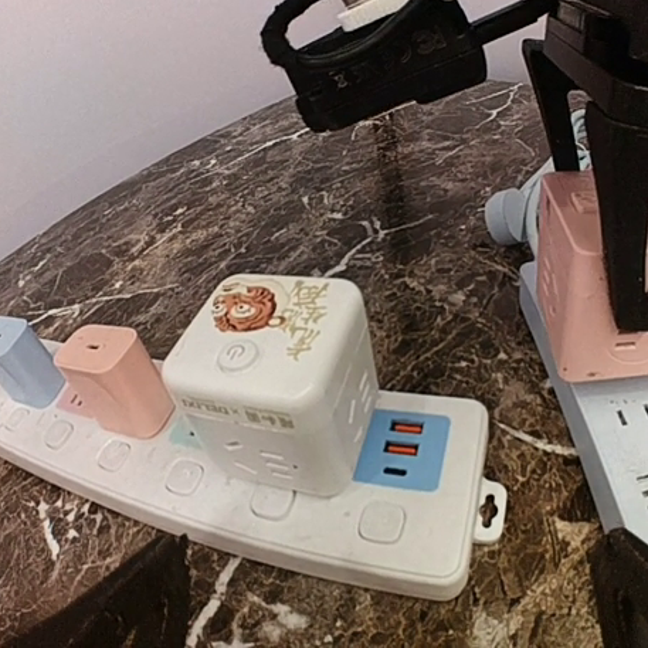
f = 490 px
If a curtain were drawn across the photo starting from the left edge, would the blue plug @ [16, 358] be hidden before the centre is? Yes.
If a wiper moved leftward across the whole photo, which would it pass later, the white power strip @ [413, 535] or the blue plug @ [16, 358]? The blue plug.
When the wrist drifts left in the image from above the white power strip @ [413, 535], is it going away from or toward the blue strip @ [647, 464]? Away from.
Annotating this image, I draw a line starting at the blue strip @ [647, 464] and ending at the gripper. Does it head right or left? Left.
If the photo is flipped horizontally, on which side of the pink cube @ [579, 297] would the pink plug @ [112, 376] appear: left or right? Right.
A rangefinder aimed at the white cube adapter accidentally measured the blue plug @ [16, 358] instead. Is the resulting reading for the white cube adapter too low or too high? Too high.
